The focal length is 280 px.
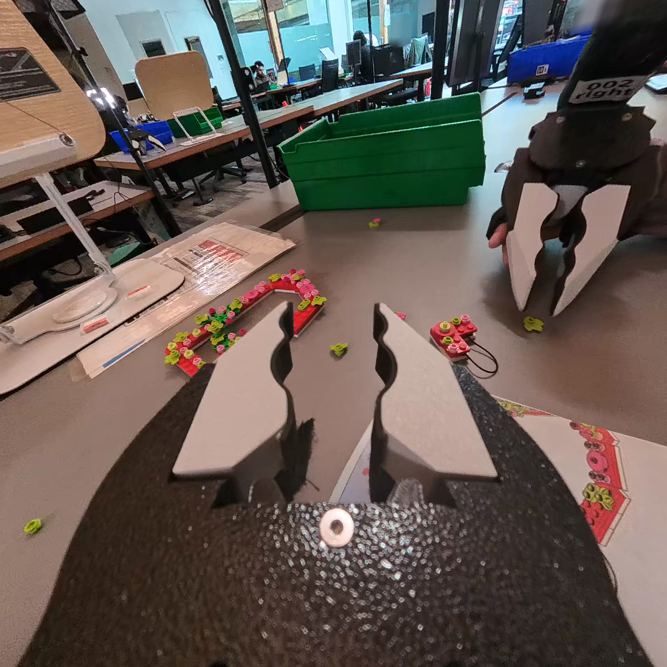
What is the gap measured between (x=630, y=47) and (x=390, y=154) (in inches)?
10.02

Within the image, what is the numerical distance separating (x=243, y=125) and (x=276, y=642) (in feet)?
7.01

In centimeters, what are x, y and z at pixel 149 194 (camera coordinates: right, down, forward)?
(-87.6, -66.3, 133.3)

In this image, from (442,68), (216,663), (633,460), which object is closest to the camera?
(216,663)

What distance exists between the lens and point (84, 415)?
24.0 centimetres

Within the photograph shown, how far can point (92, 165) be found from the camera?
2.63 m

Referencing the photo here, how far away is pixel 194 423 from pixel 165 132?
7.287ft

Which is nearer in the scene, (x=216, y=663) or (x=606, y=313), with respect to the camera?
(x=216, y=663)

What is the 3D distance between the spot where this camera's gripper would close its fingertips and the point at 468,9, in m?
1.81

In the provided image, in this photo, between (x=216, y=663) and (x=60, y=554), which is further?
(x=60, y=554)

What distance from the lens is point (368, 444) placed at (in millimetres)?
180

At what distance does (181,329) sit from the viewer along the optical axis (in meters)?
0.31

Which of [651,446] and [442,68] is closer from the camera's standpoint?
[651,446]

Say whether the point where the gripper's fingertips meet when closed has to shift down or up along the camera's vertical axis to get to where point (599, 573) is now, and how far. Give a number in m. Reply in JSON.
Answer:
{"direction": "down", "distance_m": 0.056}

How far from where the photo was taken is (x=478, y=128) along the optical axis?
1.083 feet

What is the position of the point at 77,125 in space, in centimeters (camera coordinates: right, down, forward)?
(-30.0, -24.3, 32.7)

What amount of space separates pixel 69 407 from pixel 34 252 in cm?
149.2

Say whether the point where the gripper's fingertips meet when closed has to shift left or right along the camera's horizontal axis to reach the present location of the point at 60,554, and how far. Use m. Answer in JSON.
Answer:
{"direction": "left", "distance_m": 0.161}

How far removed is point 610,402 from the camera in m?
0.17

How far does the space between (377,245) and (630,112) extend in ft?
0.76

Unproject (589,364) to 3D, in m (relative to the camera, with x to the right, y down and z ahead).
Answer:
(0.179, 0.021, 0.195)

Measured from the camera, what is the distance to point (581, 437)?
16.2 centimetres

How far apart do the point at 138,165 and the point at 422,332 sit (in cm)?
160.9

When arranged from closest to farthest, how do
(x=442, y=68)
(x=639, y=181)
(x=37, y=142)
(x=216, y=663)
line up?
1. (x=216, y=663)
2. (x=639, y=181)
3. (x=37, y=142)
4. (x=442, y=68)

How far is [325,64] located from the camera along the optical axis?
4.31 meters

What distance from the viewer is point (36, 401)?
0.26 m

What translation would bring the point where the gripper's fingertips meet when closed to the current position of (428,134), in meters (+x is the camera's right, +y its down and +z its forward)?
(0.119, -0.234, 0.198)
